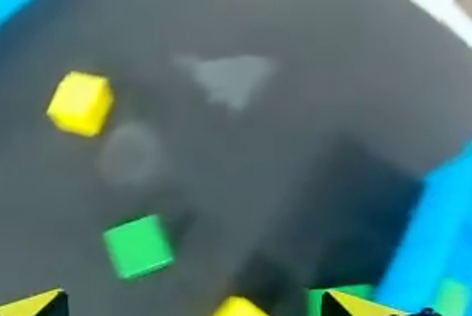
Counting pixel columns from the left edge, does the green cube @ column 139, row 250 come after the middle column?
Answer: No.
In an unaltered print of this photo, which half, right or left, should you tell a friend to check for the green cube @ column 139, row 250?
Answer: Left.
